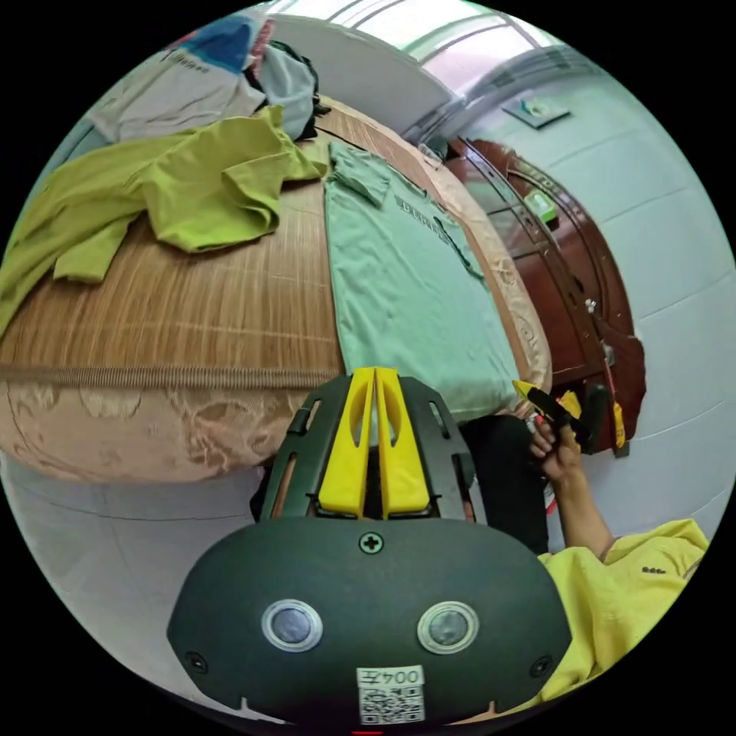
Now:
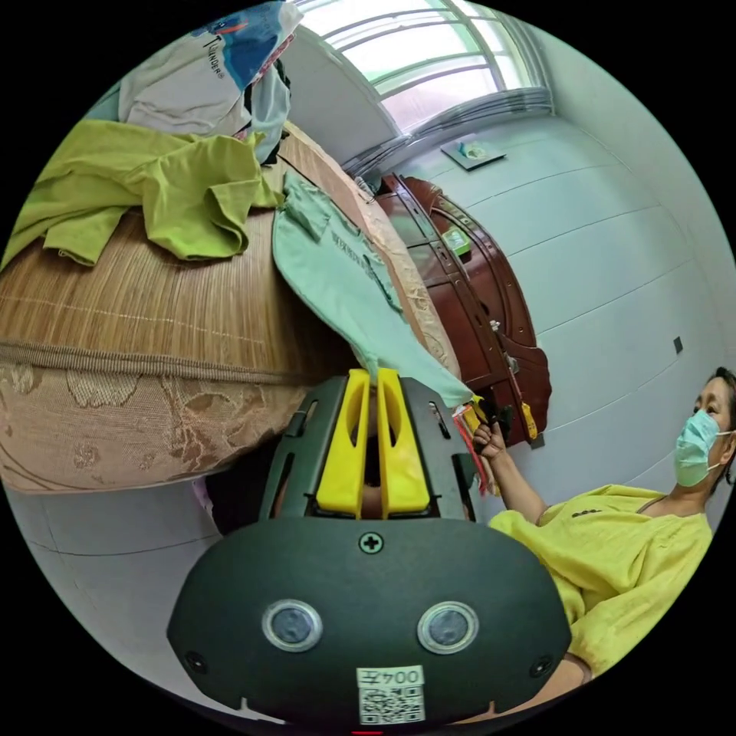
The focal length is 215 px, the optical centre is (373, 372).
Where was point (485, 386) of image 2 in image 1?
[577, 378]
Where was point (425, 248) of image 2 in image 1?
[508, 215]
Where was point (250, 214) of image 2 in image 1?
[284, 188]
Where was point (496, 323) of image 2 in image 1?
[592, 304]
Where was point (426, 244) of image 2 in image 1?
[508, 210]
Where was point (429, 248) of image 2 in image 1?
[512, 214]
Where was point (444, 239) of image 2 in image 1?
[527, 204]
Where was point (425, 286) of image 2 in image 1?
[510, 257]
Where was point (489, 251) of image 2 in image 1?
[578, 218]
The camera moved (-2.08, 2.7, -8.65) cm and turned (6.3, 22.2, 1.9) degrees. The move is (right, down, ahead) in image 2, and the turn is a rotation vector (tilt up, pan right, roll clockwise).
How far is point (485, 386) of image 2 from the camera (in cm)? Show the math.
Match in image 1: (577, 378)
Lens distortion: too large to triangulate
Depth ≈ 122.2 cm
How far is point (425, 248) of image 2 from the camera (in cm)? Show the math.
Match in image 1: (508, 215)
Lens distortion: too large to triangulate
Depth ≈ 150.9 cm
